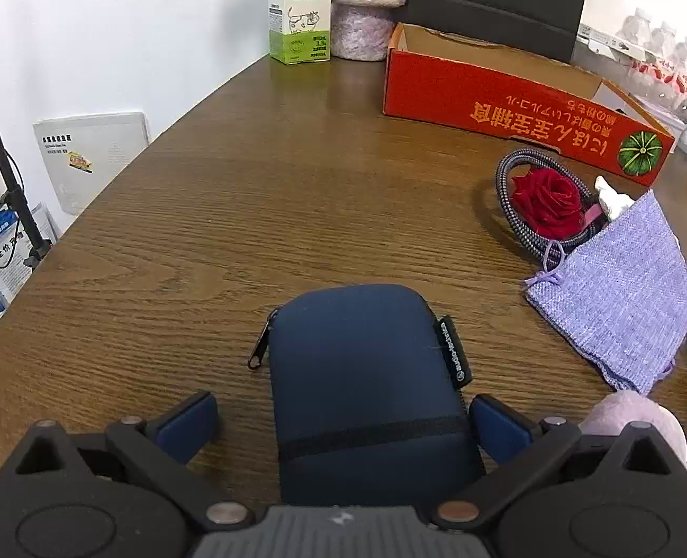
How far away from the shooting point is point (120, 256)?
21.5 cm

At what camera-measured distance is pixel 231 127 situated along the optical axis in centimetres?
34.2

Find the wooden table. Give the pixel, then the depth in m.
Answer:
(239, 201), 0.257 m

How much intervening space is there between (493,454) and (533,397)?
0.07 metres

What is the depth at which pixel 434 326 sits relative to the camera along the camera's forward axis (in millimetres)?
156

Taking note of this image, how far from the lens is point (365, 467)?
0.367 ft

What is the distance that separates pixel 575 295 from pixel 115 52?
940 millimetres

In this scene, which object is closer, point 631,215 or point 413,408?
point 413,408

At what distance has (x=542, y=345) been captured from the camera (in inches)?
7.31

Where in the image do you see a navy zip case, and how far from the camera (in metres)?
(366,387), 0.131 metres

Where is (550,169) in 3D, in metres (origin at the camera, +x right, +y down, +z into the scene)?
(0.142, -0.078, 0.240)

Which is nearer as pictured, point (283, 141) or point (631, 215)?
point (631, 215)

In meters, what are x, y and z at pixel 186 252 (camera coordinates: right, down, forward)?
(-0.092, -0.016, 0.219)

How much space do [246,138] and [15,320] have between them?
0.24 metres

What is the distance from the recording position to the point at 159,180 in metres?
0.28

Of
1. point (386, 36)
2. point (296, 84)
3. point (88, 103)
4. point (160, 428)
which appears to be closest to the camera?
point (160, 428)

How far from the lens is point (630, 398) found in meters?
0.10

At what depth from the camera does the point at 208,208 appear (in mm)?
250

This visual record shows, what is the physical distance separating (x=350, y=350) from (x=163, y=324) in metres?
0.10
